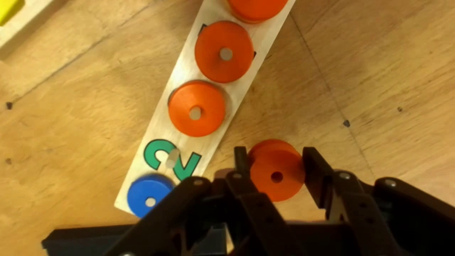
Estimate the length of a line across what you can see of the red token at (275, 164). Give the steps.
Actual size ≈ 3.9 cm
Edges: (271, 139), (282, 201)
Apparent size = √((282 − 271)² + (201 − 139)²) = 63 px
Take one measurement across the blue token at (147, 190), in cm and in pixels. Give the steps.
Actual size ≈ 3.6 cm
Edges: (129, 208), (163, 176)
Apparent size = √((163 − 129)² + (208 − 176)²) = 47 px
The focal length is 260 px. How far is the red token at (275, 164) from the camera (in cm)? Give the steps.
Depth = focal length × actual size ÷ apparent size = 260 × 3.9 ÷ 63 = 16.1 cm
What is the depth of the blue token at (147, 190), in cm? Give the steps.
Depth = focal length × actual size ÷ apparent size = 260 × 3.6 ÷ 47 = 19.9 cm
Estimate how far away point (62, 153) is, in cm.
21.1
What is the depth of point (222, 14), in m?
0.172
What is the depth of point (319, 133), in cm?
21.1
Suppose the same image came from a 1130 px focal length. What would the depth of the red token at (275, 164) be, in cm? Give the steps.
Depth = focal length × actual size ÷ apparent size = 1130 × 3.9 ÷ 63 = 70.0 cm
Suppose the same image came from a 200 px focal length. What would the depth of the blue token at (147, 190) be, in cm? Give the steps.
Depth = focal length × actual size ÷ apparent size = 200 × 3.6 ÷ 47 = 15.3 cm
